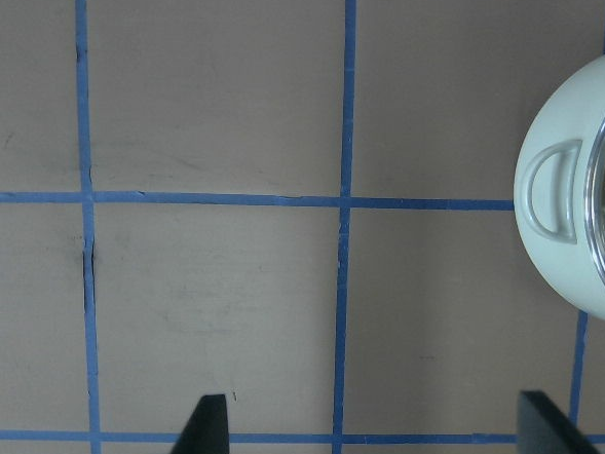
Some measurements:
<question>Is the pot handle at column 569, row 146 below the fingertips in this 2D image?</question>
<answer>no</answer>
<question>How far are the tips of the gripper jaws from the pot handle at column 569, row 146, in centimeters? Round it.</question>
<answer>26 centimeters</answer>
